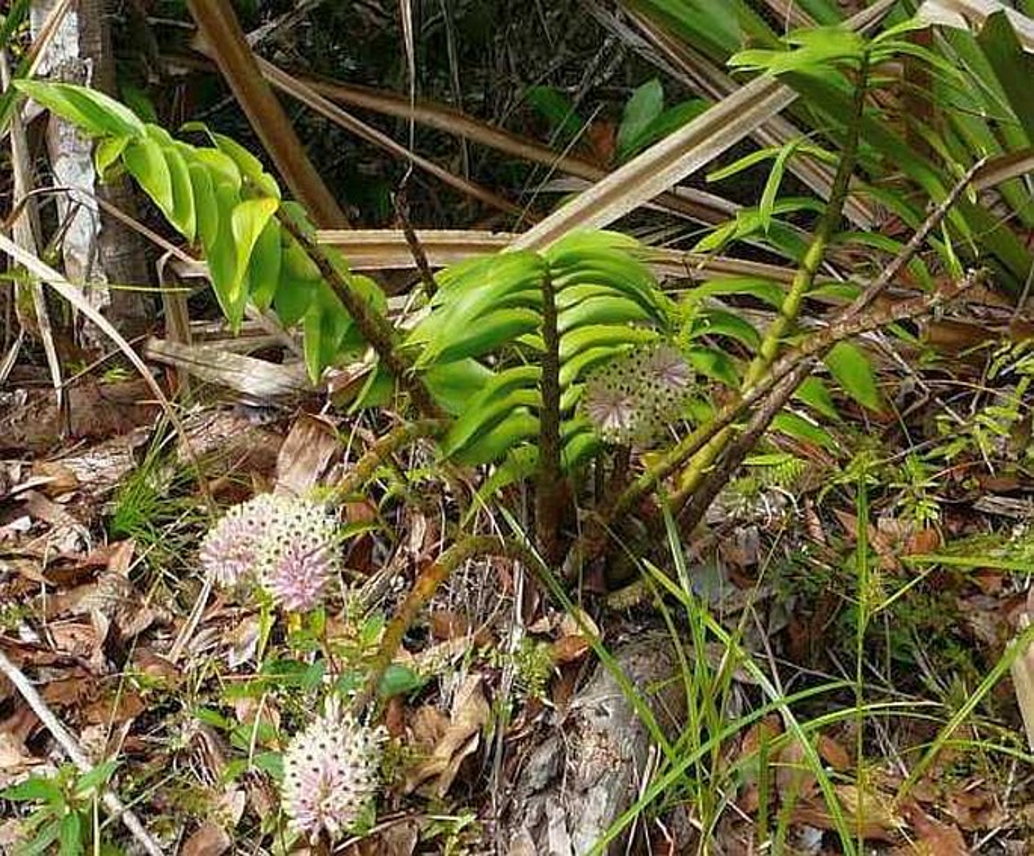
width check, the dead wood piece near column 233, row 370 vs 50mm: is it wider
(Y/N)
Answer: N
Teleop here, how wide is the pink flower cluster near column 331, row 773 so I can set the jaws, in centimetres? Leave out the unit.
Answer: 5.4
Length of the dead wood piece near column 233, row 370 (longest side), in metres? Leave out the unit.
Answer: 0.104
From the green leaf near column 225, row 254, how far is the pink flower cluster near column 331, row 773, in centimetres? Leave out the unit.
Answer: 24.7
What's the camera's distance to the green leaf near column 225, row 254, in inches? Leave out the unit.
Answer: 38.1
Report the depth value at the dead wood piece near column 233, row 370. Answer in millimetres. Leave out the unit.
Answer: 1274
